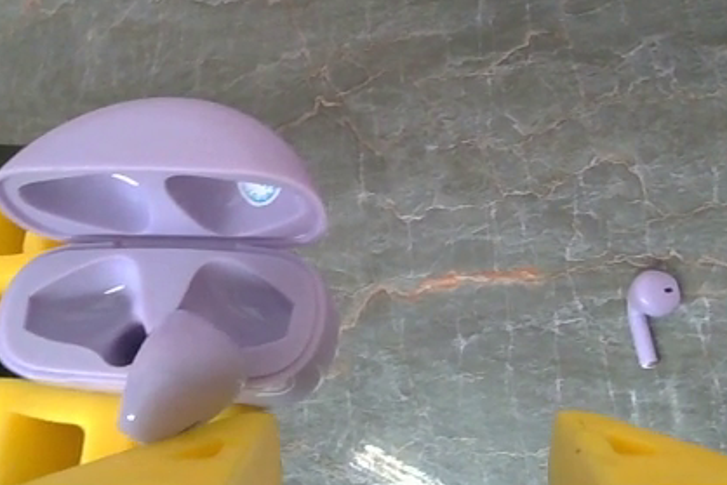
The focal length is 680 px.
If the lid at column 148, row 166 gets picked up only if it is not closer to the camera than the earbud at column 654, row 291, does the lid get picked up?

No

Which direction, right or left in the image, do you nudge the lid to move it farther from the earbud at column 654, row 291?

Left

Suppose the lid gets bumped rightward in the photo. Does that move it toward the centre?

Yes

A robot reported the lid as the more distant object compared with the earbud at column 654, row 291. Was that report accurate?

No

